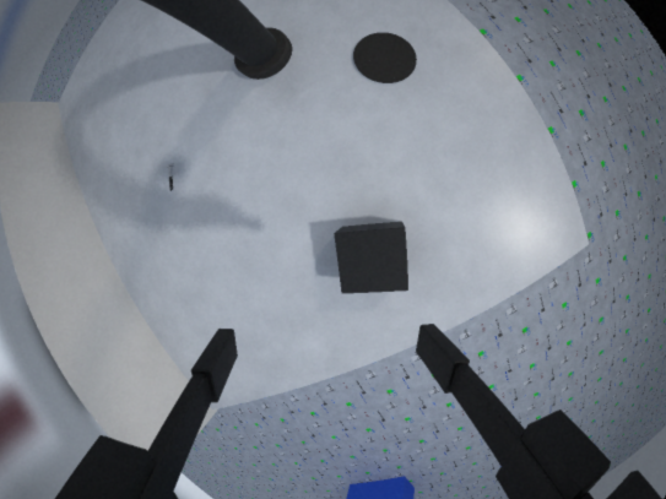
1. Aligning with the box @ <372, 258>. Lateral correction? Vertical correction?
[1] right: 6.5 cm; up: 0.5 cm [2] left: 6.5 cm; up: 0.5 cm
[1] right: 6.5 cm; up: 0.5 cm
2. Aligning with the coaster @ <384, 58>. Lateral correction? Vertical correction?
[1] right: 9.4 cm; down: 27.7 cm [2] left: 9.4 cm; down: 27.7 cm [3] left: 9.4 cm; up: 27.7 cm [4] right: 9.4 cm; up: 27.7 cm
[4] right: 9.4 cm; up: 27.7 cm
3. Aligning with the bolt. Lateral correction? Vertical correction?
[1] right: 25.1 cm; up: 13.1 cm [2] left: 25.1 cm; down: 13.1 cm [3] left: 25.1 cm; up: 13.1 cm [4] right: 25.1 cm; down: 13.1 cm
[3] left: 25.1 cm; up: 13.1 cm
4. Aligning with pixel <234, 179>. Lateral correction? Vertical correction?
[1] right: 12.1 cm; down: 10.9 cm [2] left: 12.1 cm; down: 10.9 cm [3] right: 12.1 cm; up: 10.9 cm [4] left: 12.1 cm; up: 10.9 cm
[4] left: 12.1 cm; up: 10.9 cm
